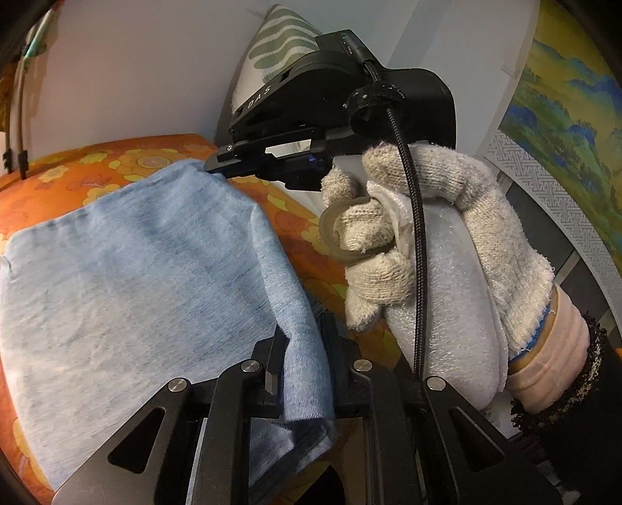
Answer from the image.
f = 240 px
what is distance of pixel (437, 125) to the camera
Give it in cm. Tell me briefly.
Pixel (437, 125) sits 8.3 centimetres from the camera.
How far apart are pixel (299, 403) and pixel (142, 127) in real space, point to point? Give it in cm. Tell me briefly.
The direct distance between pixel (299, 403) and pixel (142, 127) works out to 60.1 centimetres.
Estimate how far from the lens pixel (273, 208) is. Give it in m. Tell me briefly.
In camera coordinates, pixel (273, 208) has a depth of 0.349 metres.
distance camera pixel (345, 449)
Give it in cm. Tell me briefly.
Looking through the camera, pixel (345, 449) is about 13.2 centimetres away.
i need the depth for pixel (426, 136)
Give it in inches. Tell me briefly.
Pixel (426, 136) has a depth from the camera of 3.5 inches.
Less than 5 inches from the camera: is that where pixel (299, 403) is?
yes
